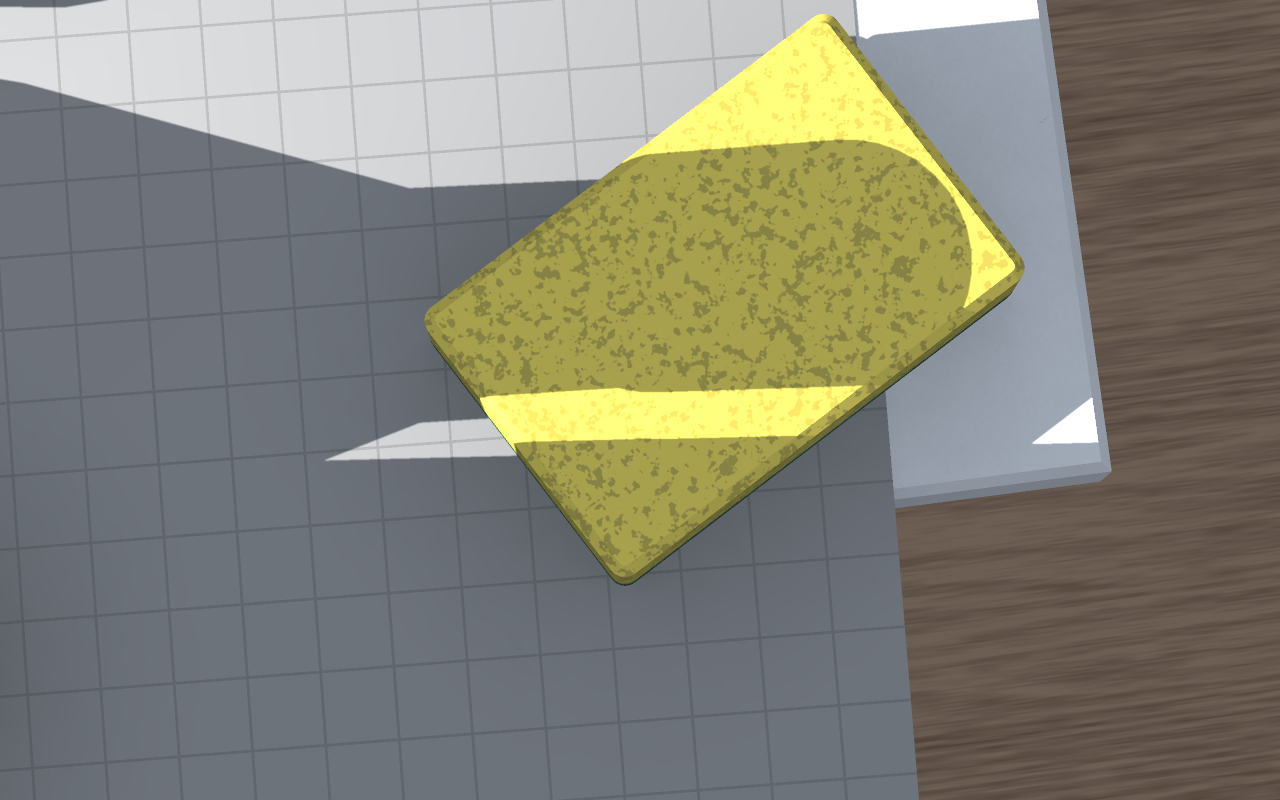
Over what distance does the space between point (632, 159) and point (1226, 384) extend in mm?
716

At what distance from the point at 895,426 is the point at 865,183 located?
5.4 centimetres

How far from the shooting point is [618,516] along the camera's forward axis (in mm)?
971

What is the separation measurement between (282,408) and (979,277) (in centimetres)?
13.8

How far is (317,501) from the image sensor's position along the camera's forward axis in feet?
3.290

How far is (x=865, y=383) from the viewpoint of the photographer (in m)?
0.973

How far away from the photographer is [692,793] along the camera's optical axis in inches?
39.28

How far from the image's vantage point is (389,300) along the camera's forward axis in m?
1.006

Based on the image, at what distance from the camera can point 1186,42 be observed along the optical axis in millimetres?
1678

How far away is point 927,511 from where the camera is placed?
5.458 ft

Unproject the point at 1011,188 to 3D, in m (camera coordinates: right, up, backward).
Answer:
(0.072, 0.041, -1.009)

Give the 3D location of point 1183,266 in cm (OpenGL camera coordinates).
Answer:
(17.4, 4.3, -167.1)

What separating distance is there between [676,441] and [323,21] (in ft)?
0.371

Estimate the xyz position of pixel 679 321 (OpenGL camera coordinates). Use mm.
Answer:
(7, 15, -974)

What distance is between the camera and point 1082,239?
1.672m

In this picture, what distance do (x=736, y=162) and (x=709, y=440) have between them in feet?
0.173

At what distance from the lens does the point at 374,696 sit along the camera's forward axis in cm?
99.9

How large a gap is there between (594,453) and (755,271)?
4.6cm
